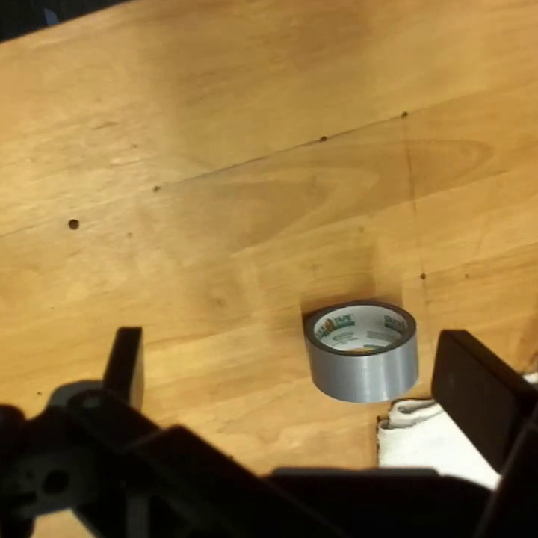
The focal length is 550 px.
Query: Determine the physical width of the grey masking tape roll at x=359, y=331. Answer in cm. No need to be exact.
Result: 9 centimetres
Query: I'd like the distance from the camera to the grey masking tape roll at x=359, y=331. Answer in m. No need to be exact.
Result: 0.49 metres
